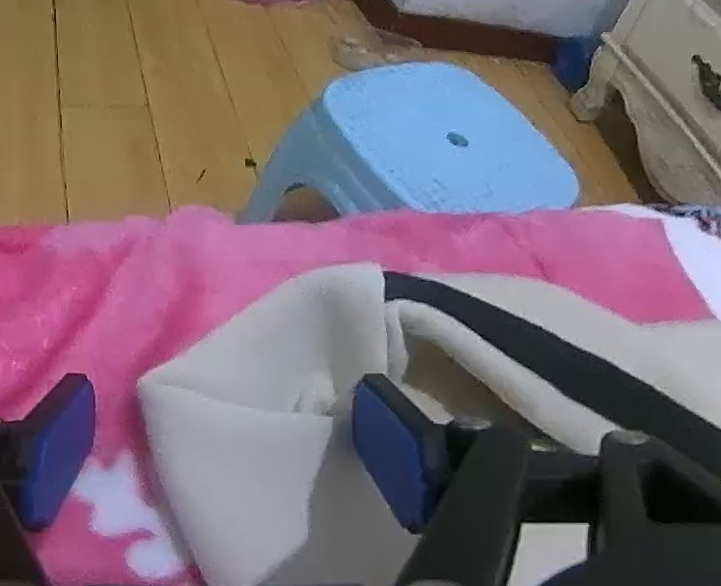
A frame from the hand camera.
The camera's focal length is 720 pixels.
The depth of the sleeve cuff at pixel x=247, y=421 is 14.9 cm.
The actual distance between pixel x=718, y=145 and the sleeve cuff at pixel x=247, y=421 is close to 116.7 cm.
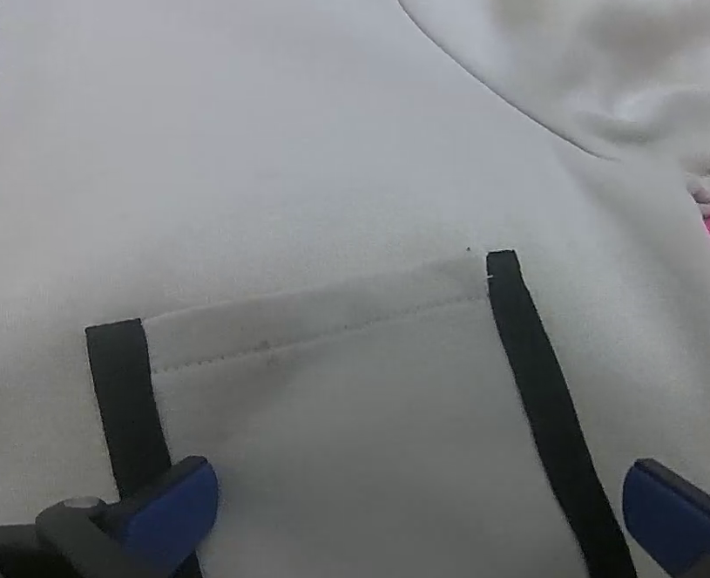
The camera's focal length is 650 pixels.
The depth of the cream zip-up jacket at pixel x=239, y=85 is 21.0 cm.
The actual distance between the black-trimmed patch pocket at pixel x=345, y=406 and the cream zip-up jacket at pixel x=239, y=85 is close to 11.5 cm.
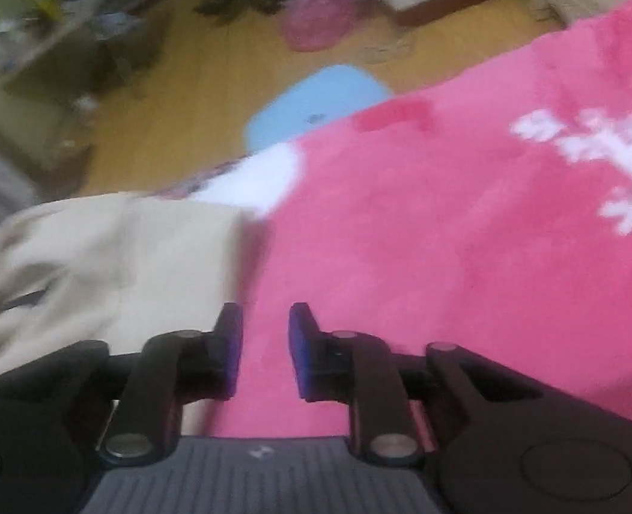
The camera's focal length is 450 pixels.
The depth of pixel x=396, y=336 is 23.5 cm.
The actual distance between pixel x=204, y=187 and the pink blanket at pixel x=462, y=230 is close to 22.5 cm.
